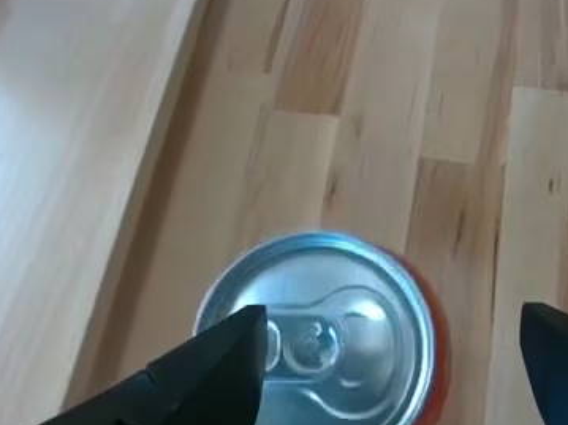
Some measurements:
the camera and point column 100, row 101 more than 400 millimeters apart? no
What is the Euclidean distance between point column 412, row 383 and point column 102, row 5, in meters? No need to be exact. 0.25 meters
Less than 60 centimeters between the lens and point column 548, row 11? yes
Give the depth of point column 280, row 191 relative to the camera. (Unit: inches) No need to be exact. 10 inches
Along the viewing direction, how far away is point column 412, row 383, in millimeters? 103 millimeters
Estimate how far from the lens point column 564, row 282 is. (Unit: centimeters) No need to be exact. 22 centimeters
